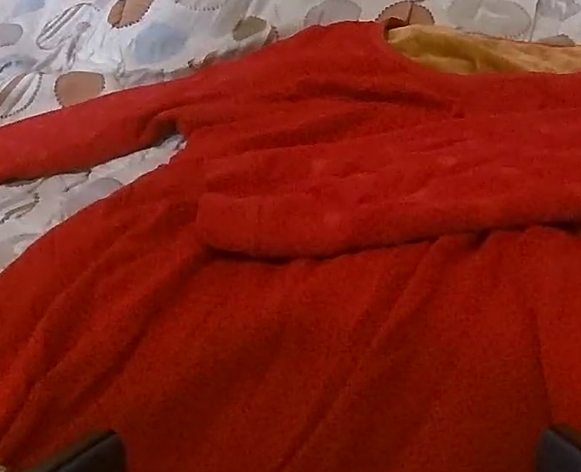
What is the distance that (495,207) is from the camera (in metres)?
0.239

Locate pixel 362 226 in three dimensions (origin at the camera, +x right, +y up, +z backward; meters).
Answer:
(0.028, 0.004, -0.246)

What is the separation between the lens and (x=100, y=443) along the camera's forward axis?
0.116 metres

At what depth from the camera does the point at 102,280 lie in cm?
24.5

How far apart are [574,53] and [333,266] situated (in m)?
0.296

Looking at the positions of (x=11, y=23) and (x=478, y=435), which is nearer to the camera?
(x=478, y=435)

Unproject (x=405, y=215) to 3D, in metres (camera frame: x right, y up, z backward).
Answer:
(0.044, 0.008, -0.244)

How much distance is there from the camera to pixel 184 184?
312mm

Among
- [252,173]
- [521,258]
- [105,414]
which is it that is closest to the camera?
[105,414]

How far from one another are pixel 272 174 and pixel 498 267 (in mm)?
125

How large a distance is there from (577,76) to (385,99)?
127 millimetres

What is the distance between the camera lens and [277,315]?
0.216 meters

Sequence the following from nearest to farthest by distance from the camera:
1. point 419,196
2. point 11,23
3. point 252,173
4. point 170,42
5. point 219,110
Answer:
1. point 419,196
2. point 252,173
3. point 219,110
4. point 170,42
5. point 11,23

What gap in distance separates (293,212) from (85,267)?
0.089 metres

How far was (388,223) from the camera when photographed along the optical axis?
0.244m

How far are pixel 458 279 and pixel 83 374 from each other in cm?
13.2

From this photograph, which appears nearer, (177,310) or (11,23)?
(177,310)

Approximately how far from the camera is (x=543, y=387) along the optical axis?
6.24 inches

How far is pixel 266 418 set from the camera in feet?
0.574

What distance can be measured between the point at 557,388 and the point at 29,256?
22.7 cm

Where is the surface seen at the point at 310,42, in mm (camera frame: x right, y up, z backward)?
(14, 148, -472)

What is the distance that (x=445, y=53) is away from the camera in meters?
0.418

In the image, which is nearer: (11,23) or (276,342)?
(276,342)
